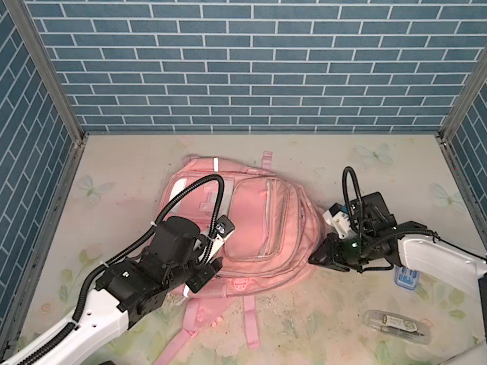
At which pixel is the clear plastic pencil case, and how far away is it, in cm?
(415, 330), 83.7 cm
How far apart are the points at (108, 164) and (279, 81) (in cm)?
56.4
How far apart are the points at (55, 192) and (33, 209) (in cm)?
11.7
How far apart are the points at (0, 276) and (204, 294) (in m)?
0.472
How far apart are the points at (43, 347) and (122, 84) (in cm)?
81.5
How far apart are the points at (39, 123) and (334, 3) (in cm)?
83.7
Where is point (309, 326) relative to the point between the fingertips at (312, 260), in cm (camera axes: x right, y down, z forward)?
-1.2, 13.9, -3.6
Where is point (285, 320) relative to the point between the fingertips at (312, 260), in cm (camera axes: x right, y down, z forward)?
-6.5, 12.7, -2.8
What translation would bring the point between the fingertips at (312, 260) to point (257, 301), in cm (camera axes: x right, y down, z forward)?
-12.8, 9.4, -0.6
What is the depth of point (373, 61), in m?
1.073
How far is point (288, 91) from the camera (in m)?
1.147
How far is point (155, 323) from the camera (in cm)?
86.6
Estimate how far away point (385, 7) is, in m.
0.949
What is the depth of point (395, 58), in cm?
106.4
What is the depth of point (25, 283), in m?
0.968
